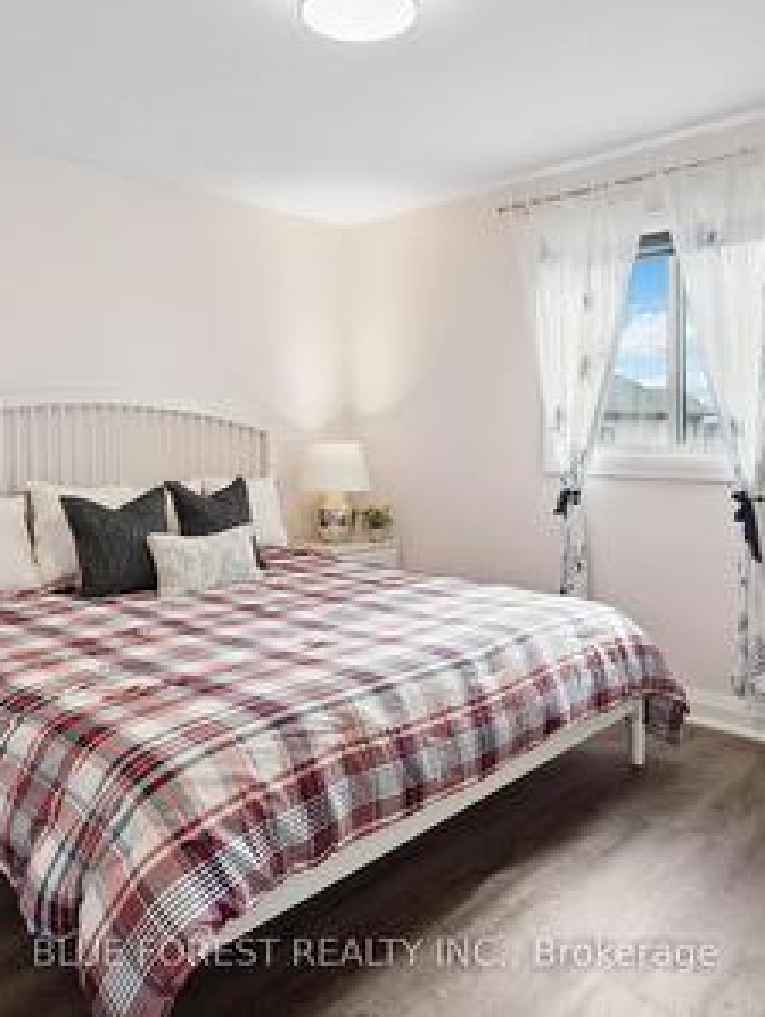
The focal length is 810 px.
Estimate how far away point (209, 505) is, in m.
3.430
